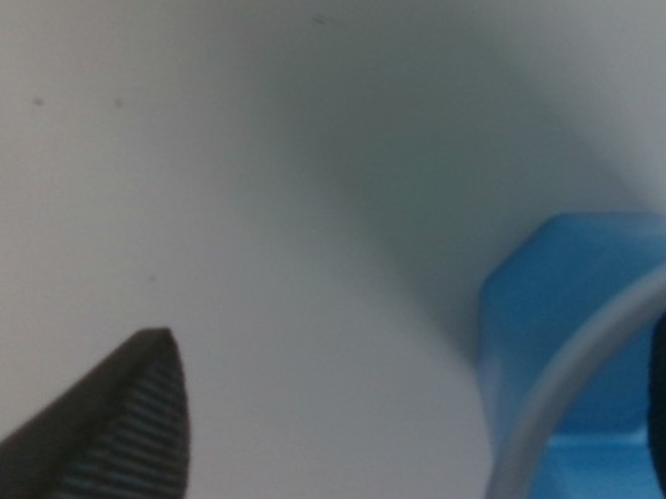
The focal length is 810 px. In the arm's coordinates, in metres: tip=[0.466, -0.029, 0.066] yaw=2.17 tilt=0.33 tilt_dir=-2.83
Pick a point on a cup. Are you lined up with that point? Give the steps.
Cup: pixel (577, 300)
Going straight down, the gripper lands at: (403, 308)
Gap right in the picture ≈ 0.032 m
Gap up in the picture ≈ 0.002 m
Picture right, in the arm's axes = (cos(yaw), sin(yaw)) = (cos(2.17), sin(2.17)) = (-0.564, 0.826)
Picture up, in the arm's axes = (-sin(yaw), cos(yaw)) = (-0.826, -0.564)
Move = gap right · picture right + gap up · picture up = 0.032 · (-0.564, 0.826) + 0.002 · (-0.826, -0.564) = (-0.020, 0.025) m
Target = tip + move = (0.466, -0.029) + (-0.020, 0.025) = (0.446, -0.004) m
Distance to move = √((-0.020)² + 0.025²) = 0.032 m
Lined up (within 0.02 m)? 0.032 ≥ 0.02, so no
